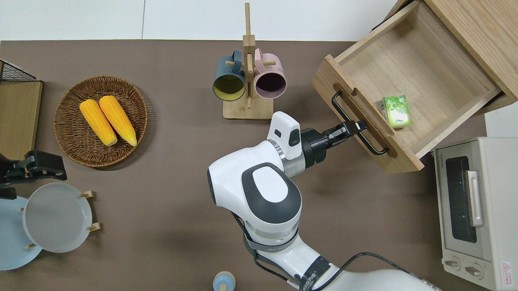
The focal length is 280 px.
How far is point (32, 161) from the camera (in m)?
0.427
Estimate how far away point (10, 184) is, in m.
0.433
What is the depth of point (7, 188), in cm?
49.9
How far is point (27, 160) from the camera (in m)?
0.428
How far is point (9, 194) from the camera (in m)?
0.500
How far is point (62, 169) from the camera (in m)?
0.474
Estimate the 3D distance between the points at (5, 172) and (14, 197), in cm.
13.8
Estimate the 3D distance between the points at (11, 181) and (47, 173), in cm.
4.8
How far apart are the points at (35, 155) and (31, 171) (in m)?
0.051
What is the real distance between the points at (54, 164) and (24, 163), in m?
0.049
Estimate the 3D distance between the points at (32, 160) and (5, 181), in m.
0.051
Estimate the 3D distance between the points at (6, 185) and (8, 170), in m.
0.038
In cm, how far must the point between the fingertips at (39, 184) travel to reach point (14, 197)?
4.4
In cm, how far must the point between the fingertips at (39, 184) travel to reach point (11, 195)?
4.4
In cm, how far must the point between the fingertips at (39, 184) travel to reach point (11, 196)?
4.4
